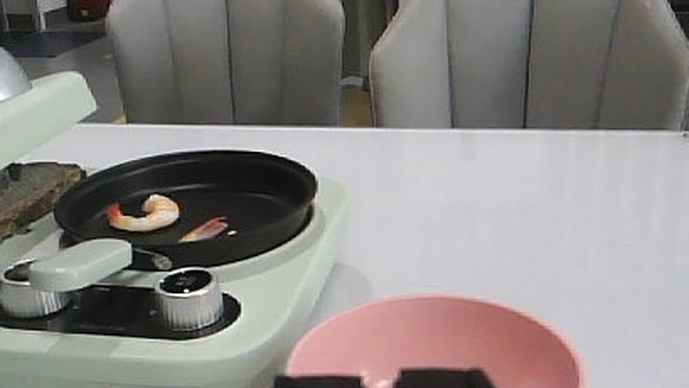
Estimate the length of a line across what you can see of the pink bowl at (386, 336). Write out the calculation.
True span ≈ 13.3 cm
Opposite edges: (297, 344), (582, 385)
Span in the image = sqrt((582 - 297)^2 + (385 - 344)^2) = 288 px
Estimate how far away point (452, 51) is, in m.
1.333
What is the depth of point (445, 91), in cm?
133.5
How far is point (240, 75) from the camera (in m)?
1.838
